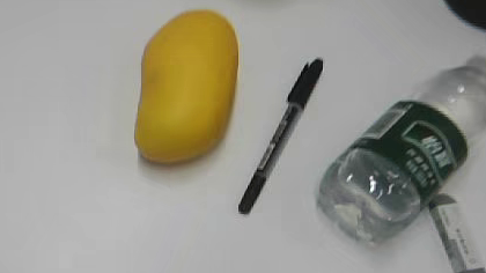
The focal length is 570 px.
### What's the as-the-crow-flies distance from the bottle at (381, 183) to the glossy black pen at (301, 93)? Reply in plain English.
It comes to 10.3 centimetres.

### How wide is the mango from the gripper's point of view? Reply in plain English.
6.0 centimetres

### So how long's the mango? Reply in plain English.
close to 10.4 centimetres

